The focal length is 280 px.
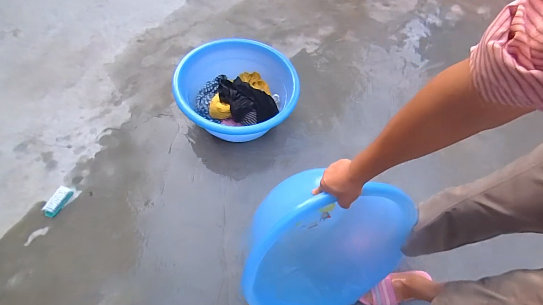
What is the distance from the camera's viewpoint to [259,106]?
3.489ft

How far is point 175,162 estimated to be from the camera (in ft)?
3.40

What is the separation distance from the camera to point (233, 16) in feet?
4.69

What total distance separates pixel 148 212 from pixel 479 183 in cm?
90.9

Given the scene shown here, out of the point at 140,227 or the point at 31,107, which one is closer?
the point at 140,227

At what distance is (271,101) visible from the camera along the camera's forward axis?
109.3 centimetres

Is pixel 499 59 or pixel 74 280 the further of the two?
pixel 74 280

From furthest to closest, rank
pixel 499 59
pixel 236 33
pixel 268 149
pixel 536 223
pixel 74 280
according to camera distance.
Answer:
pixel 236 33 → pixel 268 149 → pixel 74 280 → pixel 536 223 → pixel 499 59

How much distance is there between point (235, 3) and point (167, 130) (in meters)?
0.82

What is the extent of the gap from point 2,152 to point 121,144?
0.39m

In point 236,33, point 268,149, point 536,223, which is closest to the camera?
point 536,223

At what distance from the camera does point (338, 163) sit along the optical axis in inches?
21.11

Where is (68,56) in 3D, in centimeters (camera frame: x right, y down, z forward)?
(-91.1, -43.1, 124.2)

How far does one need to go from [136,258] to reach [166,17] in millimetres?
1145

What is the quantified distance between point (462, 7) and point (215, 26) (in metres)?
1.34

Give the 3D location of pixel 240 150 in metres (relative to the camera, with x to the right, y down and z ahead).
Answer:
(-0.119, -0.008, 1.068)

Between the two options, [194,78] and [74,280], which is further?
[194,78]

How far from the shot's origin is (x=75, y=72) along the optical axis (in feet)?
3.92

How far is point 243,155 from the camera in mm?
1061

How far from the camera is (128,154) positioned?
3.404ft

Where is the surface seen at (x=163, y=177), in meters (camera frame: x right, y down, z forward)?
(-0.389, 0.091, 1.001)

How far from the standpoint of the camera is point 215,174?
1023mm

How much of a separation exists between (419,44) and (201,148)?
1.19m
